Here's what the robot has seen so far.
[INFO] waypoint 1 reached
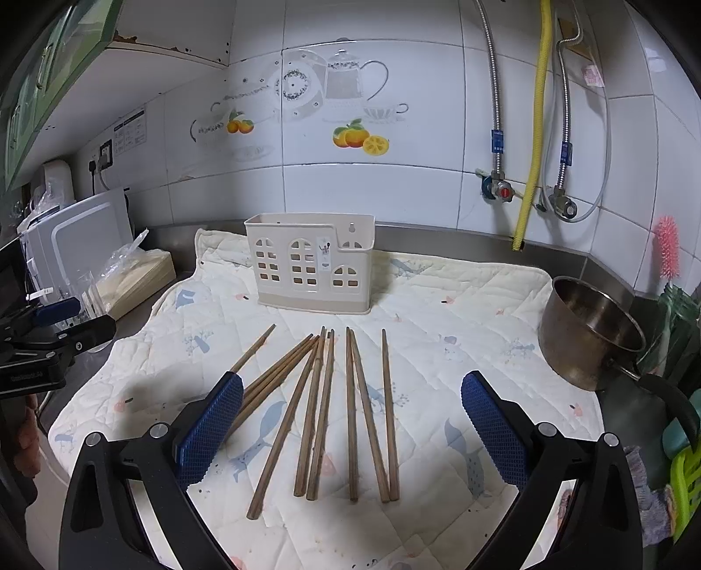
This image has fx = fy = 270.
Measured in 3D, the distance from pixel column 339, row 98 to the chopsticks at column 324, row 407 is 0.477 metres.
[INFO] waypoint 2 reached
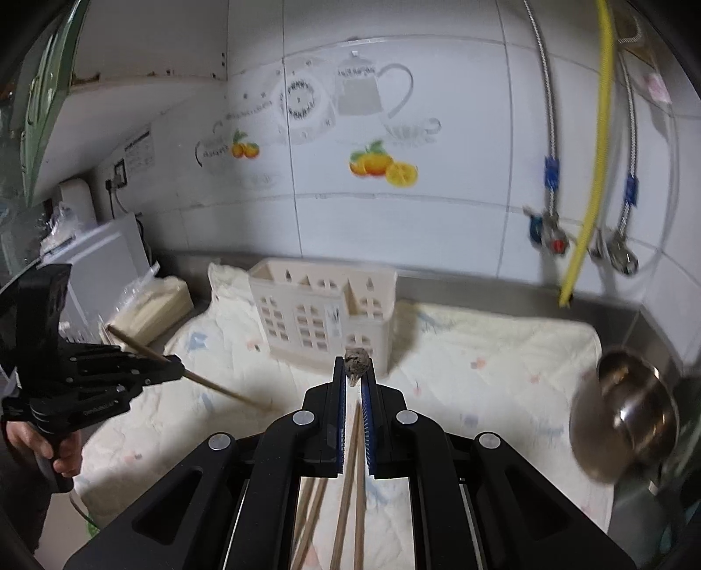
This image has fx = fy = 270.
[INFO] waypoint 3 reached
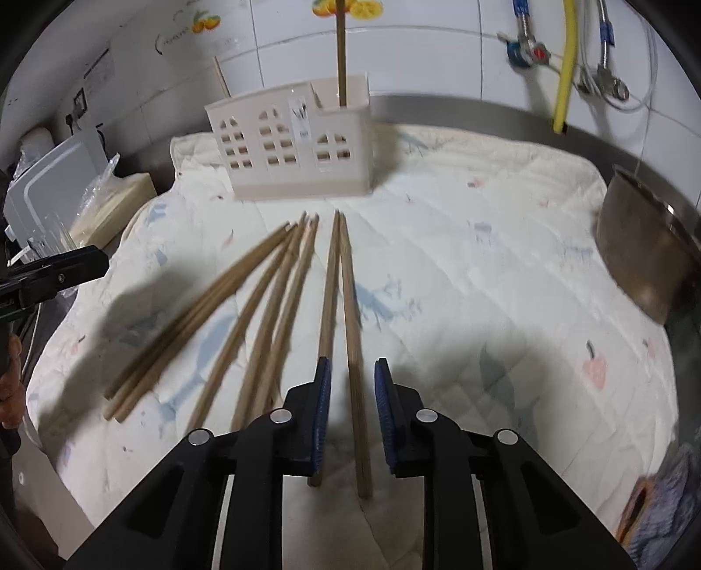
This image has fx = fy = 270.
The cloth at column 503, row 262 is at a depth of 0.202 metres.
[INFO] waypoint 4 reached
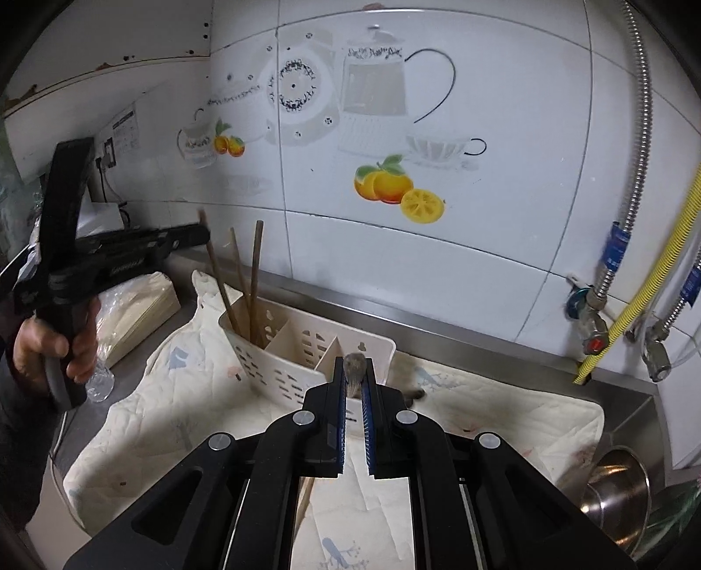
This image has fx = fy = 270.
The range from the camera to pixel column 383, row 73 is 0.190 metres.
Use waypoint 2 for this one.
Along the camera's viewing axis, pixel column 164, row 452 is 0.249 metres out.
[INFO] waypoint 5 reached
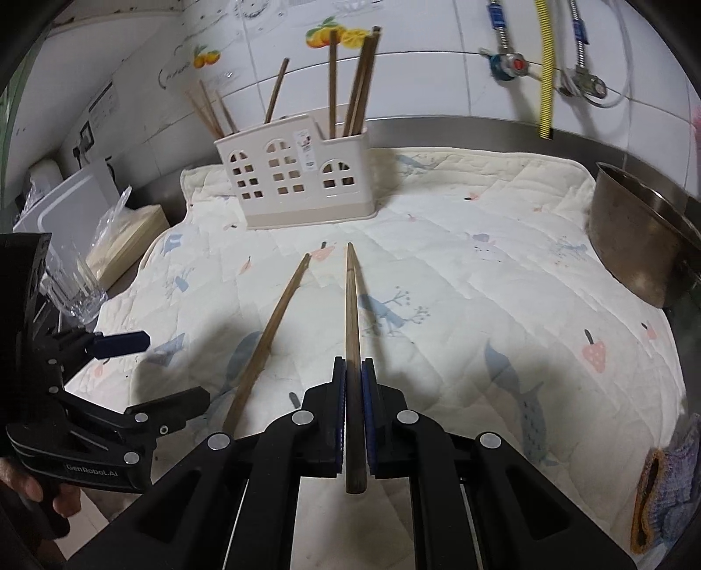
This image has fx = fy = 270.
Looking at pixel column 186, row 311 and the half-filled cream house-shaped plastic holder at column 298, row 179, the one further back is the half-filled cream house-shaped plastic holder at column 298, row 179.
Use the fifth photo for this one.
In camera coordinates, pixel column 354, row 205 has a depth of 0.316 metres.
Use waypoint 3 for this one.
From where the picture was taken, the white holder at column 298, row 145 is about 0.255 metres away.
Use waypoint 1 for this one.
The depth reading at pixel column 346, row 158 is 0.434 metres.
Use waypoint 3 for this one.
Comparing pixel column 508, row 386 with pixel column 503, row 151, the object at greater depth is pixel column 503, row 151.
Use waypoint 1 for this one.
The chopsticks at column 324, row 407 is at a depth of 0.261 metres.
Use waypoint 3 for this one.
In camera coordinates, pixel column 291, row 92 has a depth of 0.206 metres.
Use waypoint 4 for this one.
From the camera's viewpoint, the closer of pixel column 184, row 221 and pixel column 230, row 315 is pixel column 230, row 315.
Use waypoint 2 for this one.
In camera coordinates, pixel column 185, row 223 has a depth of 0.537 metres.
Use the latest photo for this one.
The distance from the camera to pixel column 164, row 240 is 0.391 metres.
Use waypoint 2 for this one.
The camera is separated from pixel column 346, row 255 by 0.443 metres.
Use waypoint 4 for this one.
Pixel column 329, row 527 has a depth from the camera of 0.223 metres.
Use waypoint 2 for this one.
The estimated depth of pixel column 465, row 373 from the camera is 0.357 metres.
